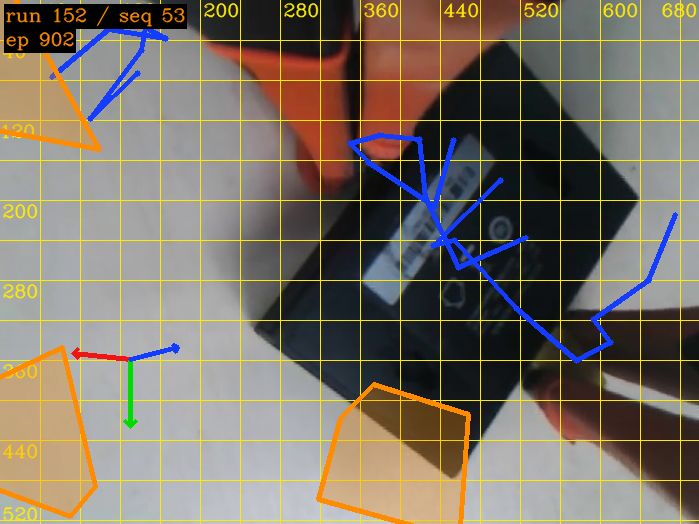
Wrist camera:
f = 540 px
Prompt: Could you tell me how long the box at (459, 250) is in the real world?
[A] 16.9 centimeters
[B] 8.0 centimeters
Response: B

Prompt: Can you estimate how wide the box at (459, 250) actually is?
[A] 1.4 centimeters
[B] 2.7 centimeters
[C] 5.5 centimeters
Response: C

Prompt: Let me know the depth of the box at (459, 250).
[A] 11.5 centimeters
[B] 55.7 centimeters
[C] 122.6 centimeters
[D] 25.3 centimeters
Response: A

